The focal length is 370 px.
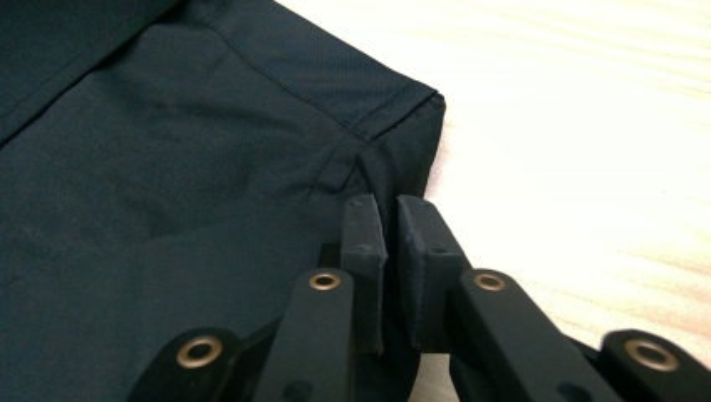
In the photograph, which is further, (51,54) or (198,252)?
(51,54)

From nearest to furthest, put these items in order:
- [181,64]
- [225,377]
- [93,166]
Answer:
1. [225,377]
2. [93,166]
3. [181,64]

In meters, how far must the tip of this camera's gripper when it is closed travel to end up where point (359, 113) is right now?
0.036

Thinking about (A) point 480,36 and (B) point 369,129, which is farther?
(A) point 480,36

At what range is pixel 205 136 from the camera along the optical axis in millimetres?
120

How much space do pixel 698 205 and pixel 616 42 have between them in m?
0.073

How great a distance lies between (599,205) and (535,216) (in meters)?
0.022

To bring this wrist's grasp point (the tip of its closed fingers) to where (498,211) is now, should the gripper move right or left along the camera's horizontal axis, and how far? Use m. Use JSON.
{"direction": "right", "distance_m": 0.038}

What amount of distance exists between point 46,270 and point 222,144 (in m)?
0.059

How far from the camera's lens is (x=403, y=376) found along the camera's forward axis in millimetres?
81

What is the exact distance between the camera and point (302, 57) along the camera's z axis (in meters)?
0.135

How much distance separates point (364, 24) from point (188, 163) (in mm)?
97

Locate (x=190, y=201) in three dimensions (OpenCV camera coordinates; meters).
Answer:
(-0.048, 0.000, 0.107)

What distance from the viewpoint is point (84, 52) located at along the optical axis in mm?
142

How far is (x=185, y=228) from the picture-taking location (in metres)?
0.102

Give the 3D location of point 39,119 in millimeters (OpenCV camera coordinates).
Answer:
(-112, -29, 129)

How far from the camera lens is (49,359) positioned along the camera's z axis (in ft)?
0.293

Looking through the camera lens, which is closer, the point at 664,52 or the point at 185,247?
the point at 185,247

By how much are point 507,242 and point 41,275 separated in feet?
0.441

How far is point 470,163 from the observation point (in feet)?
0.416

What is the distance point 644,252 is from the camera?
0.364 feet

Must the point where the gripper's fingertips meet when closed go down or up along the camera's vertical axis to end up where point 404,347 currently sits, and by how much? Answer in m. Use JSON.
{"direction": "down", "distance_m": 0.027}

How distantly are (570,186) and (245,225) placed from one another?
0.105 metres

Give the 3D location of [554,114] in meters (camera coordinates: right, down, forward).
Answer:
(0.073, -0.032, 0.134)

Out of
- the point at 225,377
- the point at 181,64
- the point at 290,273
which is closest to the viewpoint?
the point at 225,377

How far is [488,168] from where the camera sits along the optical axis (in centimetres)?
12.6

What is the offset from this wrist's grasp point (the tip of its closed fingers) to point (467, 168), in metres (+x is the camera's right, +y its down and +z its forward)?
(0.030, -0.018, 0.014)
